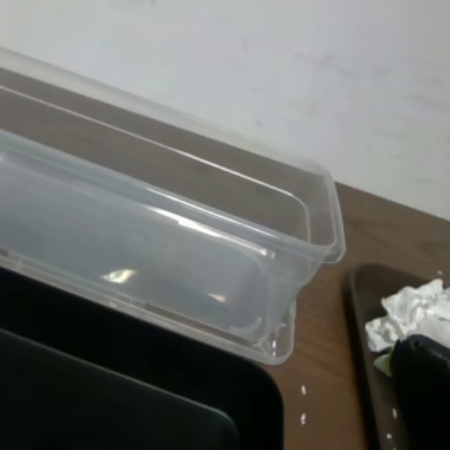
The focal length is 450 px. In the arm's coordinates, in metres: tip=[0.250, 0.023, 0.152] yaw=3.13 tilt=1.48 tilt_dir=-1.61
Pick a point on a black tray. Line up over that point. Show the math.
Black tray: at (107, 382)
Going straight down, the gripper lands: below the picture
Gap right in the picture: about 0.001 m
Gap up in the picture: about 0.109 m
Picture right, in the arm's axes = (cos(yaw), sin(yaw)) = (cos(3.13), sin(3.13)) = (-1.000, 0.012)
Picture up, in the arm's axes = (-sin(yaw), cos(yaw)) = (-0.012, -1.000)
Move = gap right * picture right + gap up * picture up = 0.001 * (-1.000, 0.012) + 0.109 * (-0.012, -1.000) = (-0.002, -0.109) m
Goal = tip + move = (0.250, 0.023) + (-0.002, -0.109) = (0.248, -0.086) m
Length of the move = sqrt((-0.002)^2 + (-0.109)^2) = 0.109 m
Lined up before moving (within 0.02 m)? 0.109 >= 0.02, so no
